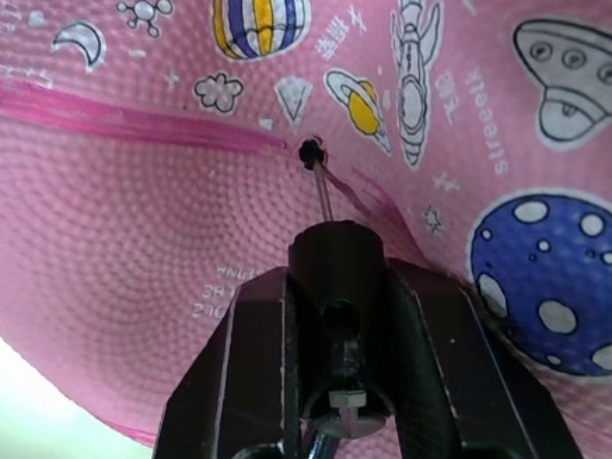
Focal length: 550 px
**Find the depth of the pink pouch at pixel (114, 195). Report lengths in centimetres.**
approx. 9.2cm

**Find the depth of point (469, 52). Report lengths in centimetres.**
approx. 6.5cm

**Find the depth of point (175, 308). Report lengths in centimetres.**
approx. 10.4cm

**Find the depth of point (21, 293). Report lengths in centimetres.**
approx. 9.4cm

